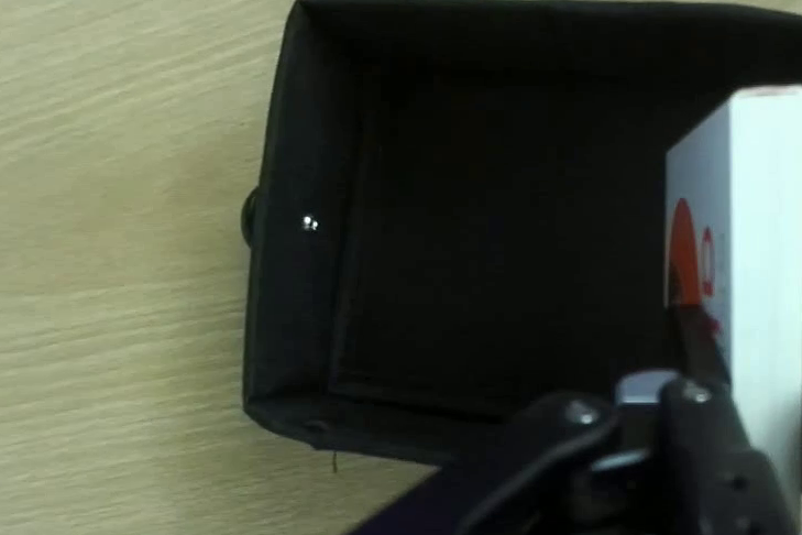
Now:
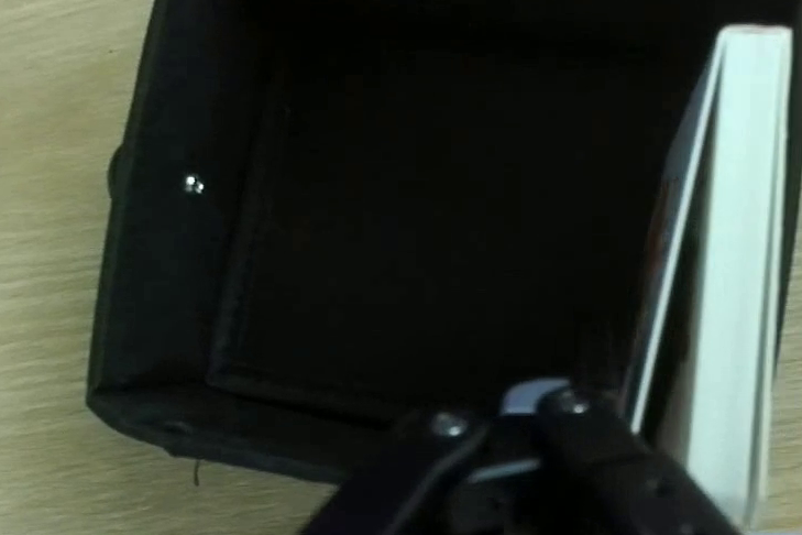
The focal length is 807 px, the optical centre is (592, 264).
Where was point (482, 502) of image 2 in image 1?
on the gripper
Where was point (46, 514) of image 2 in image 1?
[207, 522]
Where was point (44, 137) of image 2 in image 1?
[190, 199]
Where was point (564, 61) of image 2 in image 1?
[635, 115]
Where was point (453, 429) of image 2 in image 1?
on the gripper
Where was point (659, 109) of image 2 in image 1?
hidden
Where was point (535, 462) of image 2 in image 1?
on the gripper
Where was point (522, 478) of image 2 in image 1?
on the gripper
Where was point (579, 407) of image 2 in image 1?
on the gripper
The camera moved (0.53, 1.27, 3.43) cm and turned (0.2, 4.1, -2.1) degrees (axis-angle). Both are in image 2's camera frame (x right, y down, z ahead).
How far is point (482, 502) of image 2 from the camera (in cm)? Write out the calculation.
Match in image 1: it moves with the camera, so can't triangulate
Estimated depth: about 11.4 cm
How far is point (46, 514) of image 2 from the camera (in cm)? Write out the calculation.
Match in image 1: (207, 522)
Lens distortion: small
Without the rotation = (207, 522) rotated by (-0.2, -4.1, 2.1) degrees = (123, 519)
Shift in x = 123 - 46 = 77 px
Pixels from centre = 123 - 592 = -469 px
Depth = (focal length * move right - pixels from centre * move ahead) / shift = (807 * 0.53 - (-469) * 3.43) / 77 = (427.71 - (-1608.67)) / 77 = 2036.38 / 77 = 26.4 cm
